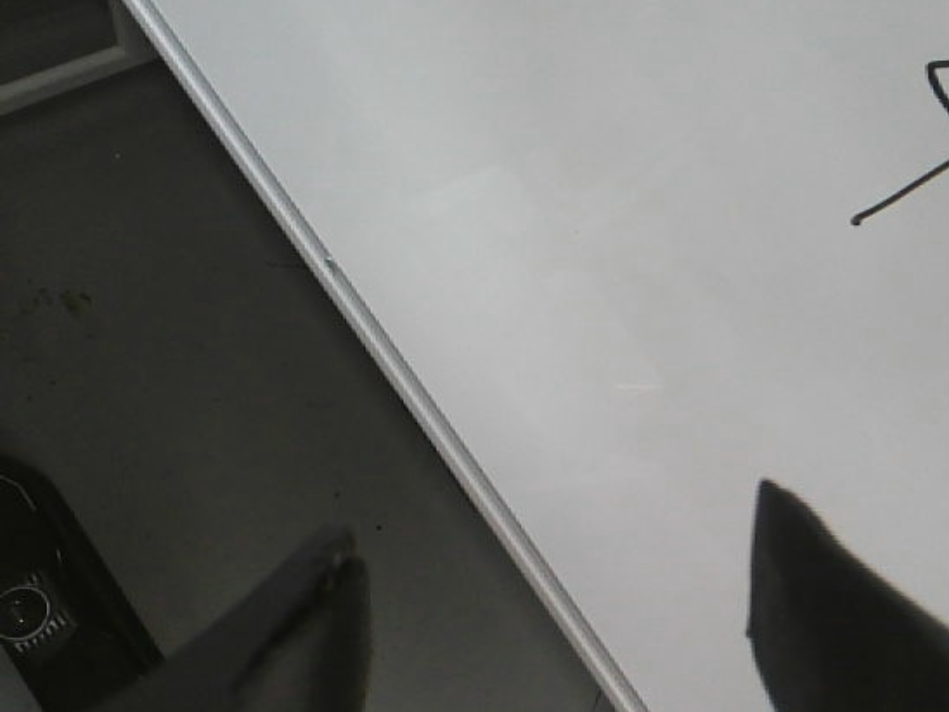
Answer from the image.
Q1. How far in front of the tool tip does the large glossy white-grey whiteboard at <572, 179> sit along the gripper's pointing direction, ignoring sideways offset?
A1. 29.9 cm

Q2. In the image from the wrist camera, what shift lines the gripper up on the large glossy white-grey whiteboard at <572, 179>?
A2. Right: 0.6 cm, up: 0.6 cm

